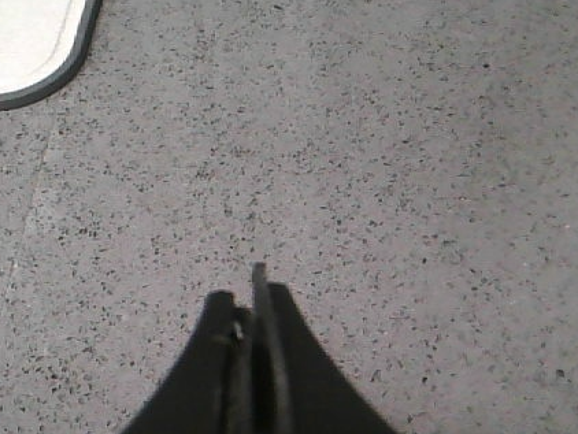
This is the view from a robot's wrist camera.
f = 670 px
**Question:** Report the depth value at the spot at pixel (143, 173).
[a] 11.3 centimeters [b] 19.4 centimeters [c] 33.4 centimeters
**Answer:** [c]

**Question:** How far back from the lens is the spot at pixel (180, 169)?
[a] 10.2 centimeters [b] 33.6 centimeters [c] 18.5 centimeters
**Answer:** [b]

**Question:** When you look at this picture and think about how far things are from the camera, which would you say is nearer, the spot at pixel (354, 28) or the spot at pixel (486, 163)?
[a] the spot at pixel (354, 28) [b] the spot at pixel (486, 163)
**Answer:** [b]

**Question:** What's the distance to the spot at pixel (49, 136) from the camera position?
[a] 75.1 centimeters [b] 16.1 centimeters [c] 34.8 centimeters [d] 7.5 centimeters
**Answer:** [c]

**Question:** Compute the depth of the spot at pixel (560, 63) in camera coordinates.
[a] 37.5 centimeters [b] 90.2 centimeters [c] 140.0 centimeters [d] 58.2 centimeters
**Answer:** [a]

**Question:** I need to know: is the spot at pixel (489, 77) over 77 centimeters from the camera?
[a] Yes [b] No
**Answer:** [b]

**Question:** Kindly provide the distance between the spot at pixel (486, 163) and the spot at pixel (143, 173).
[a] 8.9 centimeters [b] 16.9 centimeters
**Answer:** [b]

